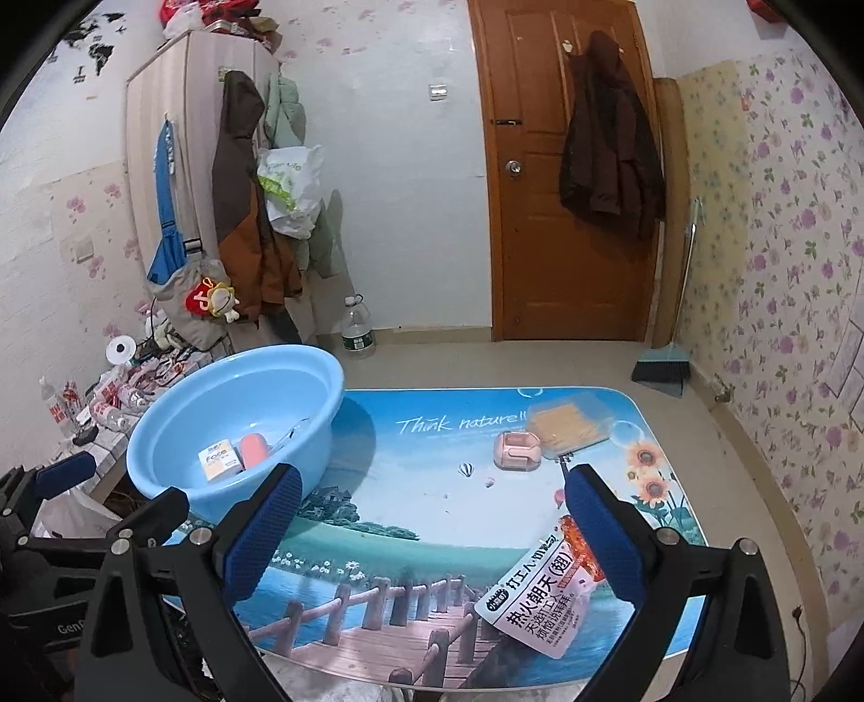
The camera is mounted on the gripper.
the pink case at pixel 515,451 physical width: 0.047 metres
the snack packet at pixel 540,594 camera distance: 0.191 metres
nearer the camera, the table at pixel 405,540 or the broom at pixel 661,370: The table
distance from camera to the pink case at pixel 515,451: 0.304 metres
